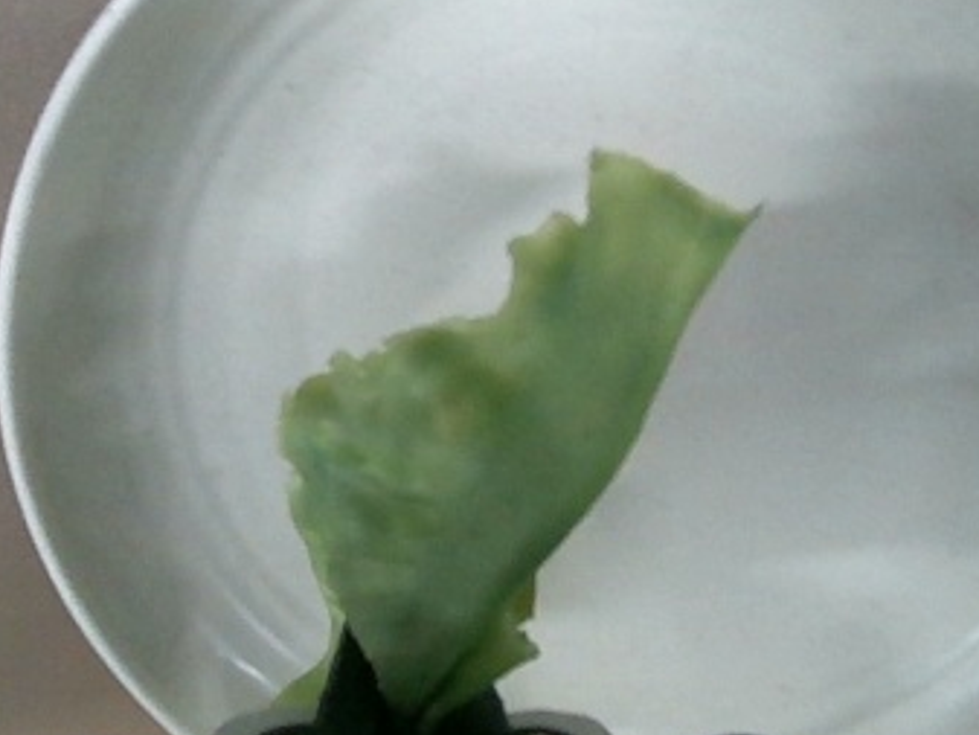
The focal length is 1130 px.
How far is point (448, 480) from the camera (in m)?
0.130
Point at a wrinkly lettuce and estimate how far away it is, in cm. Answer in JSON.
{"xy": [451, 451], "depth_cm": 13.1}
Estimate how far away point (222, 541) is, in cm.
20.1
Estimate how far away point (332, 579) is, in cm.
13.7
